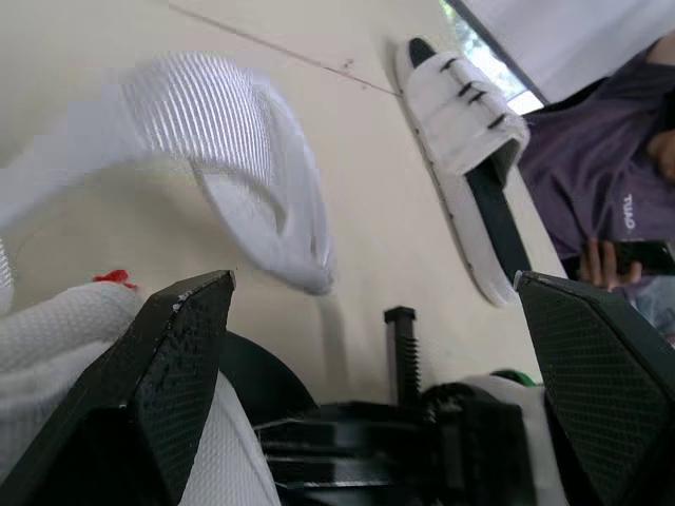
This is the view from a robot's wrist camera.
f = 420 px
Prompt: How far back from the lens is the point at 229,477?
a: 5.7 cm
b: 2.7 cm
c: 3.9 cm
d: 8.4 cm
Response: d

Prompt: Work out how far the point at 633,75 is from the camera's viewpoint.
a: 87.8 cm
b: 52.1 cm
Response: a

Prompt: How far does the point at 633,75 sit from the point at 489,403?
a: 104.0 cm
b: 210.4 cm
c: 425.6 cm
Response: a

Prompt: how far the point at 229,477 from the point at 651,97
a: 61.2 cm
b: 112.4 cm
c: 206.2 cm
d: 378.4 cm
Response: b

